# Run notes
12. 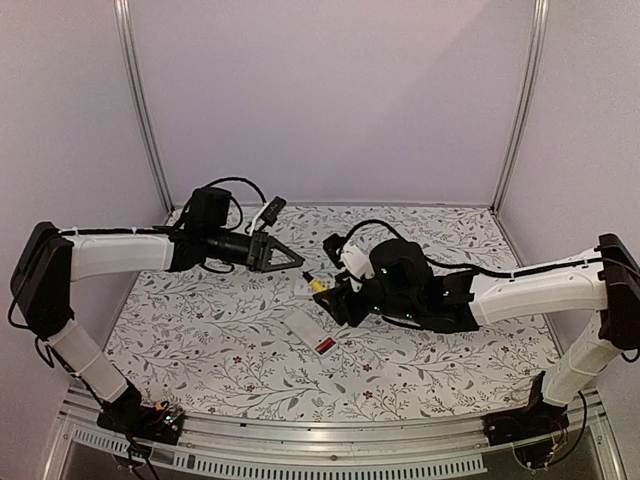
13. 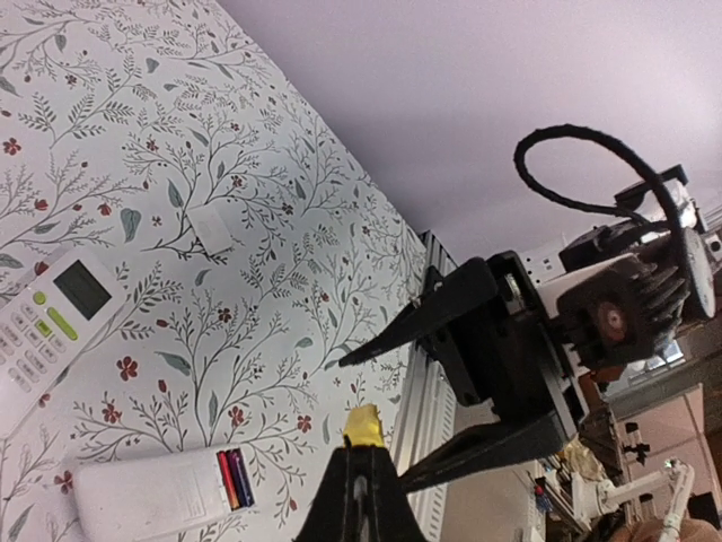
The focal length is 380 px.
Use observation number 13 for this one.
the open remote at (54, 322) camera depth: 188 mm
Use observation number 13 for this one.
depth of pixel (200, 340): 289 mm
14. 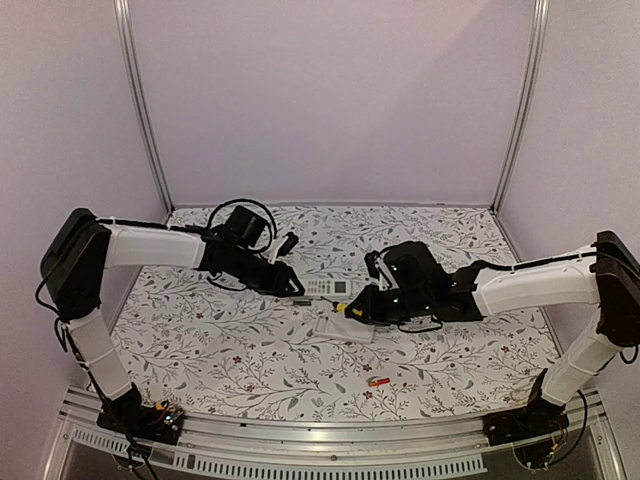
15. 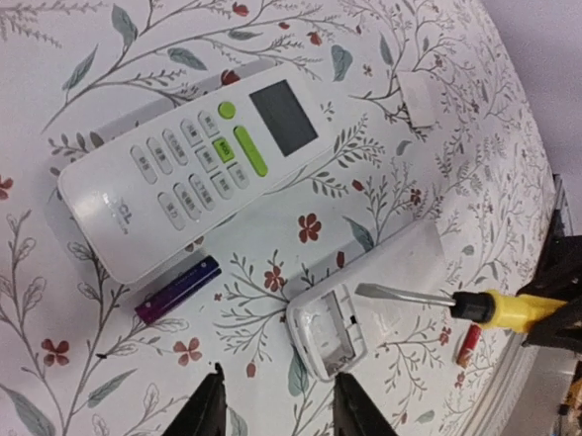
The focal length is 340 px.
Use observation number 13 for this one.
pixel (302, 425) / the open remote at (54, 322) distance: 228 mm
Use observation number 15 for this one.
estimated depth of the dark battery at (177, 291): 140 mm
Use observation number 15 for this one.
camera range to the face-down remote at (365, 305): 184 mm
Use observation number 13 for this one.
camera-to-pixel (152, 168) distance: 320 mm
